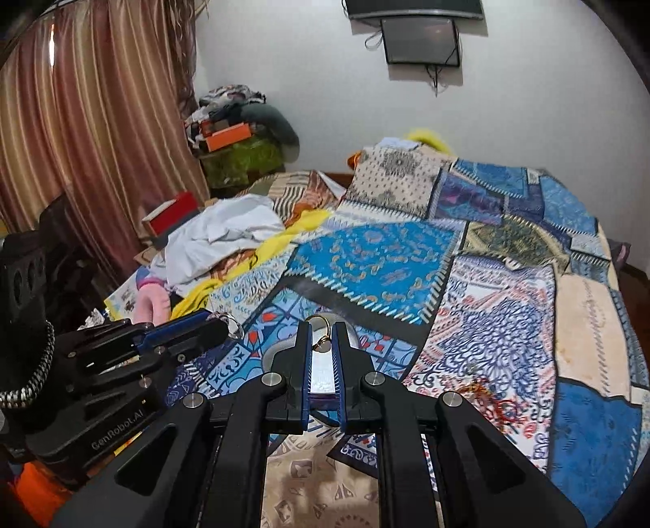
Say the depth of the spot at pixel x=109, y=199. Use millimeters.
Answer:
~1163 millimeters.
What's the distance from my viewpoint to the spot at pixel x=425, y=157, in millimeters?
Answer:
~605 millimeters.
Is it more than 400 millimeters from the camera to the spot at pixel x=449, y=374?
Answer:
No.
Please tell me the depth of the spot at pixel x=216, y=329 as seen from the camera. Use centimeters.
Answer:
~14.7 centimeters.
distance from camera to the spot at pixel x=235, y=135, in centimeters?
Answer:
~131.9 centimeters.
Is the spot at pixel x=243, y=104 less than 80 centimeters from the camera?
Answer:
No.
